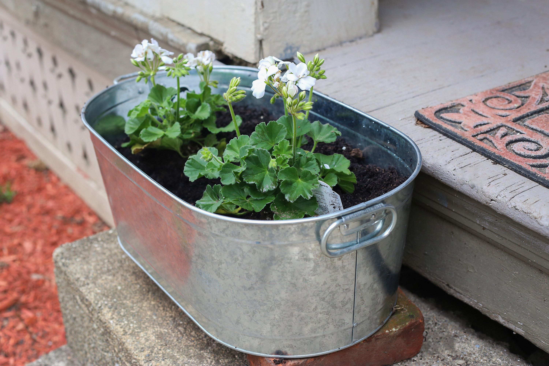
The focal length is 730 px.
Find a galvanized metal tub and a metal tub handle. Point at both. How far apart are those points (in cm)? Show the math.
Galvanized metal tub: at (265, 255), depth ≈ 95.2 cm
Metal tub handle: at (358, 226), depth ≈ 94.7 cm
Gap across the image ≈ 12.7 cm
Depth gap = 95.2 - 94.7 = 0.5 cm
Distance = √(gap across the image² + depth gap²) = √(12.7² + 0.5²) = 12.7 cm
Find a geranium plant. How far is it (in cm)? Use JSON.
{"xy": [273, 151], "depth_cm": 103.5}
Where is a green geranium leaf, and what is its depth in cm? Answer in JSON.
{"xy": [245, 197], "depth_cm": 104.3}
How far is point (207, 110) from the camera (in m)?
1.239
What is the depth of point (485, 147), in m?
1.136
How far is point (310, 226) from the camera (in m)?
0.921
